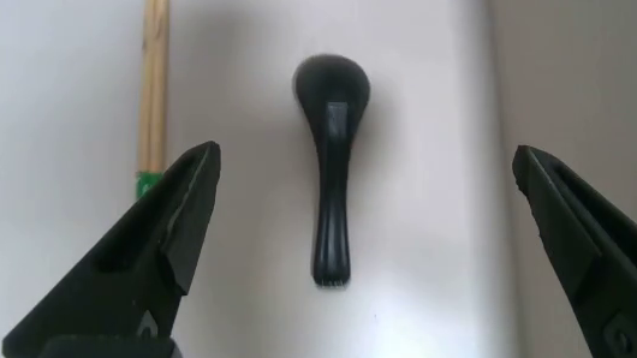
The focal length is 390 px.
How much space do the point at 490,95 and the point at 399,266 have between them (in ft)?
0.42

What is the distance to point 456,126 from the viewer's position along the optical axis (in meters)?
0.26

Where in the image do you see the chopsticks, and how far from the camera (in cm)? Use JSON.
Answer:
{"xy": [154, 70], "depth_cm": 21.9}

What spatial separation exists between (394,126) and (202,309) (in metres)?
0.16

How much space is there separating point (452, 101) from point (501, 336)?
0.15 m

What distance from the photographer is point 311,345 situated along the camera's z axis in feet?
0.78

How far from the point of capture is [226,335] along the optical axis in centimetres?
23.4

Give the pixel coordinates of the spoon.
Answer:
(332,166)

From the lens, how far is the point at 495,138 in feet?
0.84

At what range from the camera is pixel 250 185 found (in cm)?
24.7

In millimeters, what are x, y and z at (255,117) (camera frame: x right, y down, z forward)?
(-39, -38, 245)

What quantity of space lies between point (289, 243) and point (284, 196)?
0.03 metres

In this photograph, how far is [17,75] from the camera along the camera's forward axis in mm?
226

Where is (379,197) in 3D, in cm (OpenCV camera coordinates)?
(3.9, 1.2, 25.3)

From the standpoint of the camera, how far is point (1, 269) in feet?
0.75

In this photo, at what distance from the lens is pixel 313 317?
9.41 inches
